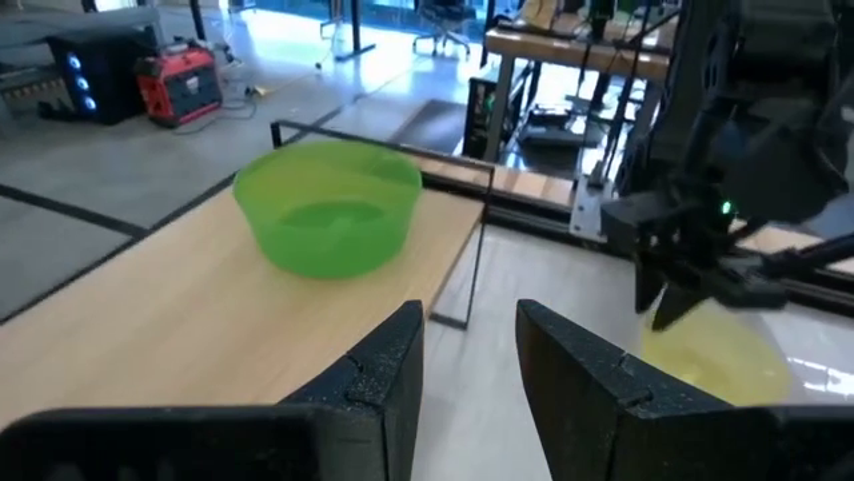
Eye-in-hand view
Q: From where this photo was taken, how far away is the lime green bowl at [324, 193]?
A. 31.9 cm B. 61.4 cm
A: A. 31.9 cm
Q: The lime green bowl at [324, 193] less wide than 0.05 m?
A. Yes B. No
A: B. No
